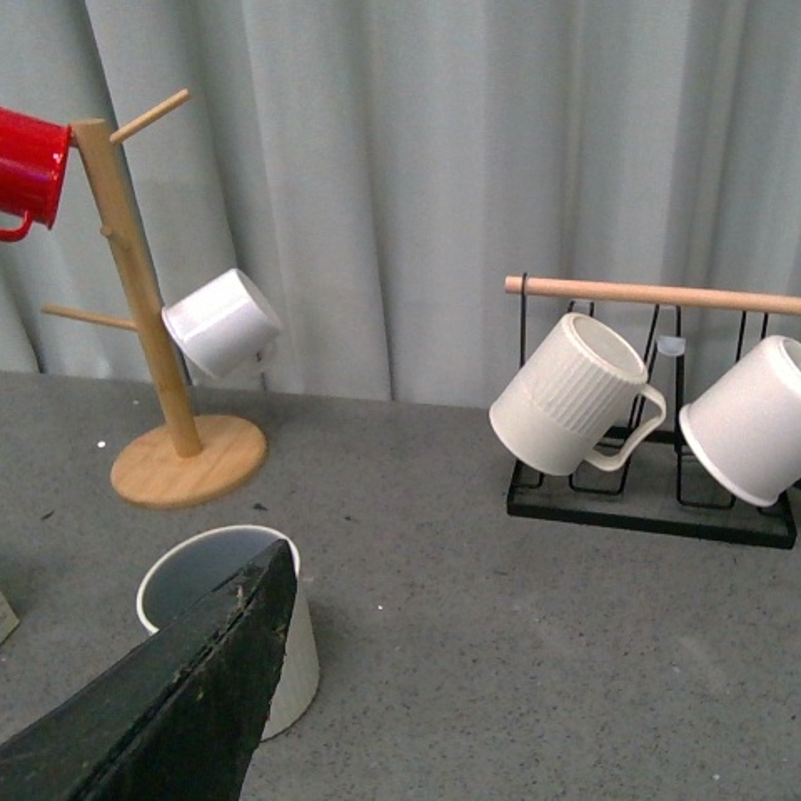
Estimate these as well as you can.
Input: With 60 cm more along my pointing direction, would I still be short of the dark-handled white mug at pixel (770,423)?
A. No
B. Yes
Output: A
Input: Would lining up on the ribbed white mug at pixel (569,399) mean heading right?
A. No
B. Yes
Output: B
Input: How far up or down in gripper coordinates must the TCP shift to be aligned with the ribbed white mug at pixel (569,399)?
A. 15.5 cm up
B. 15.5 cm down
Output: B
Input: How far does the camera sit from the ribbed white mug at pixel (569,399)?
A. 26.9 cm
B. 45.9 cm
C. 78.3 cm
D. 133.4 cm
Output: B
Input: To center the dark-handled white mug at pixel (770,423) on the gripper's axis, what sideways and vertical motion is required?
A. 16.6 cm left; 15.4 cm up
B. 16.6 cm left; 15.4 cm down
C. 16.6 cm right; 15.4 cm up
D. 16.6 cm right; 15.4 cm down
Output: D
